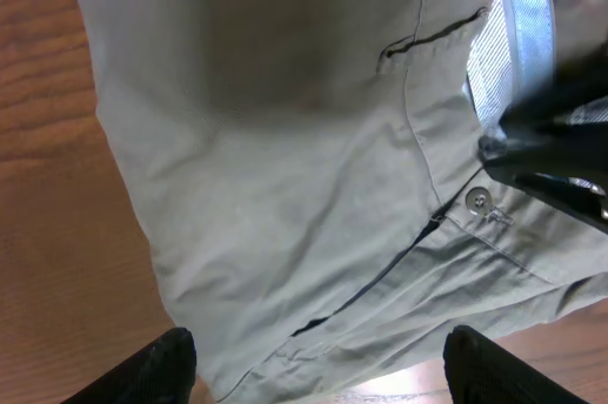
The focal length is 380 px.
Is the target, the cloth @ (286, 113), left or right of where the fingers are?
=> left
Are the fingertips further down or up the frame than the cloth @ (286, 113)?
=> down
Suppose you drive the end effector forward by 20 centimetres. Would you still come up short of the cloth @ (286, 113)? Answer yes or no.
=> no
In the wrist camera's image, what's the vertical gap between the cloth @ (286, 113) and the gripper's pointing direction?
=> 3.5 centimetres up
